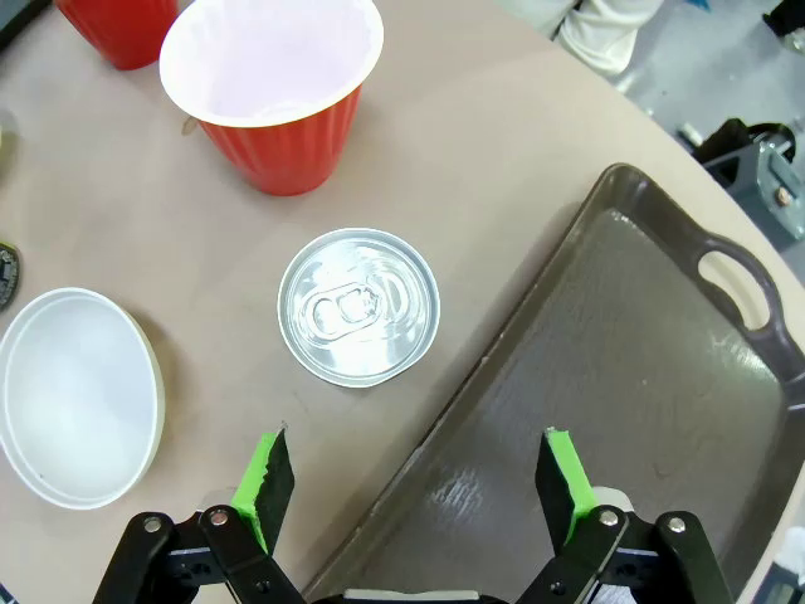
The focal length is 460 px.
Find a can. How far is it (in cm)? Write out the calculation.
Pixel: (359, 307)
Edges: (278, 307), (439, 307)
Size in the image = 439 − 278 = 161 px
Physical size ≈ 5.0 cm
Distance from the camera = focal length × physical size / size in the image = 460 × 5.0 / 161 = 14.3 cm
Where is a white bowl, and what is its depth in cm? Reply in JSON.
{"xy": [82, 395], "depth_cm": 22.3}
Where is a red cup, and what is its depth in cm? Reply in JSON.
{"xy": [127, 30], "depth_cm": 21.5}
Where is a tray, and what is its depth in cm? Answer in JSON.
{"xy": [627, 352], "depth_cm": 26.5}
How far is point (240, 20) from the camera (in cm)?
17.2
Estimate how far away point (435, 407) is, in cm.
25.0
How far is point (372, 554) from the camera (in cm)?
22.9
